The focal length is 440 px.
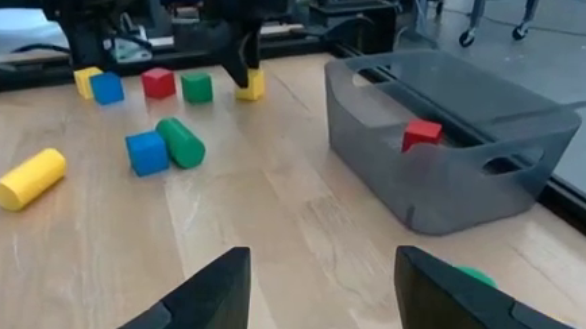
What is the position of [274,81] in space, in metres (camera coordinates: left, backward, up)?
(0.027, -0.631, 0.118)

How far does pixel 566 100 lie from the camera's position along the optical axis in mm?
2742

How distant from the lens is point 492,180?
326 mm

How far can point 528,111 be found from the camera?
1.248ft

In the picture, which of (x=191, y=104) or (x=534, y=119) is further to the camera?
(x=191, y=104)

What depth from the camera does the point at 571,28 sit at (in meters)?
3.99

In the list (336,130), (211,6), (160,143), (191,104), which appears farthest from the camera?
(191,104)

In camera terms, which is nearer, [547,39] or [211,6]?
[211,6]

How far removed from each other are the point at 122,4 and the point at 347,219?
0.46 metres

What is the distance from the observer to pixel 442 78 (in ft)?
1.58

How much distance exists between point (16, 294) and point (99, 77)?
0.34 m

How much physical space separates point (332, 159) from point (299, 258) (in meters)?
0.15

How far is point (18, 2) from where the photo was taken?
2.29 metres

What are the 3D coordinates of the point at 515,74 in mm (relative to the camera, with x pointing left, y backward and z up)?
(-1552, -3127, 626)

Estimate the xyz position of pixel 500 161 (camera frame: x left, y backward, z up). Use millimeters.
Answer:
(-162, -347, 2)

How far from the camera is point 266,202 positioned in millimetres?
379

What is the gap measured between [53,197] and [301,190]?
22.2 centimetres

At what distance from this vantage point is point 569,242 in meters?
0.34

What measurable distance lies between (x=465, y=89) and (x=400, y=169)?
0.561 ft

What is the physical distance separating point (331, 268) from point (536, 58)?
3.67m

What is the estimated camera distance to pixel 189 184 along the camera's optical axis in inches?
15.86

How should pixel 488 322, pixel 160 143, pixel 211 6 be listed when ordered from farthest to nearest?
pixel 211 6
pixel 160 143
pixel 488 322

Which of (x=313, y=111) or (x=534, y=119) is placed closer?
(x=534, y=119)
